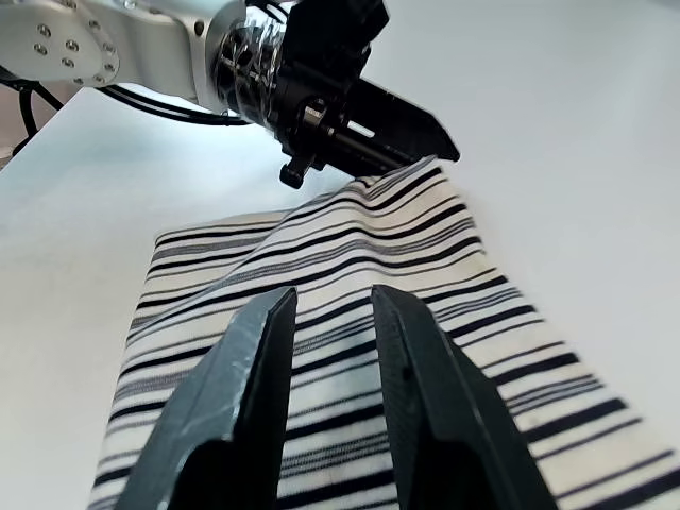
distant one of the surface at (66,223), the surface at (63,49): The surface at (66,223)
depth at the surface at (227,362): 0.064 metres
d(the surface at (318,312), the surface at (63,49)): 0.244 metres
depth to the surface at (405,322): 0.074 metres
the surface at (489,345) camera depth: 0.143 metres
distance from camera to the surface at (318,312): 0.154 metres
the surface at (79,232) z-depth: 0.246 metres
